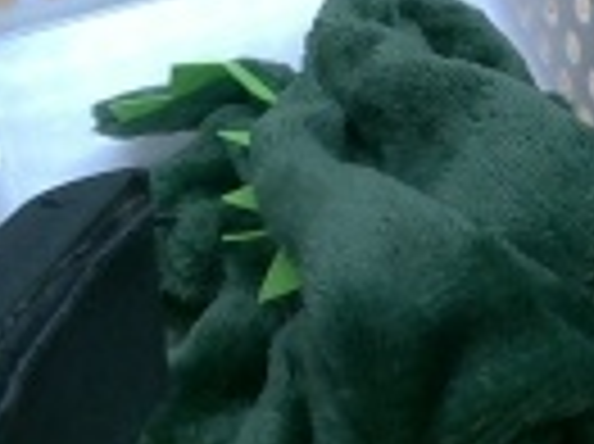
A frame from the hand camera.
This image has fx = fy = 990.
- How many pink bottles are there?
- There are no pink bottles in view.
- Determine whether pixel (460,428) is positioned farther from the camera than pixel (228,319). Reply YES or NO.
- NO
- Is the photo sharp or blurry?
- Blurry and low resolution.
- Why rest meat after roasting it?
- Resting lets the juices settle, so less is lost when the meat is cut.
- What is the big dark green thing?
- It looks like a fuzzy, plush fabric item with bright green spikes.
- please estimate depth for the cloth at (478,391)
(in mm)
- 148 millimeters
